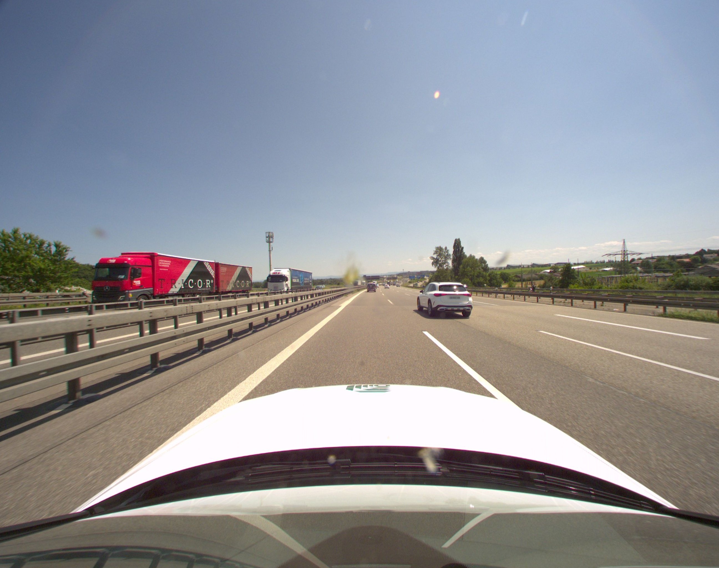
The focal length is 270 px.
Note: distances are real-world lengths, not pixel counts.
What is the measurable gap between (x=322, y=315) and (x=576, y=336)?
9.94 metres

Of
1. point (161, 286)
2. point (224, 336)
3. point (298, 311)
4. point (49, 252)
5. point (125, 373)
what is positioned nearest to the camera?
point (125, 373)

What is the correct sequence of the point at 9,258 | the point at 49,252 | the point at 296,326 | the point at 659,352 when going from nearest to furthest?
the point at 659,352
the point at 296,326
the point at 9,258
the point at 49,252

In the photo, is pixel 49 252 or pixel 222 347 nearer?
pixel 222 347

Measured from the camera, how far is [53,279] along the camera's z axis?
32.2 m

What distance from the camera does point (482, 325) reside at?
32.2ft

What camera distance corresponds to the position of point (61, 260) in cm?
3233

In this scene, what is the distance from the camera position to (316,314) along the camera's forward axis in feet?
45.3

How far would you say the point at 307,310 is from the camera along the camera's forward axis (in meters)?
16.4

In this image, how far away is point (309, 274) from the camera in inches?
2024

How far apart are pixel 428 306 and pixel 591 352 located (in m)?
7.51

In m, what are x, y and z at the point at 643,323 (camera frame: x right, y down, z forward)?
(10.67, 1.56, 10.29)

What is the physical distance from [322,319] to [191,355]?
19.8ft

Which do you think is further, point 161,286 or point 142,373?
point 161,286

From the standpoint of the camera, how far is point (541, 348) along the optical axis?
6171mm

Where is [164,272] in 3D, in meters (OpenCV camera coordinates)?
(-15.86, -0.75, 21.31)

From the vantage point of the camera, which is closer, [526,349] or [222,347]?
[526,349]

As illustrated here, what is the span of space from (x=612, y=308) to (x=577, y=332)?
12447 mm

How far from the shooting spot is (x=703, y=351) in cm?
597

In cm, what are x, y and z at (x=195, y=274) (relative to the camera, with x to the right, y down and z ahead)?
(-1574, -71, 2511)

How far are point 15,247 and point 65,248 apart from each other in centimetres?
377

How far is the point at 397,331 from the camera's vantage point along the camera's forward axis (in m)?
8.68

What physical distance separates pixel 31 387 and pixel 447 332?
8.20 meters
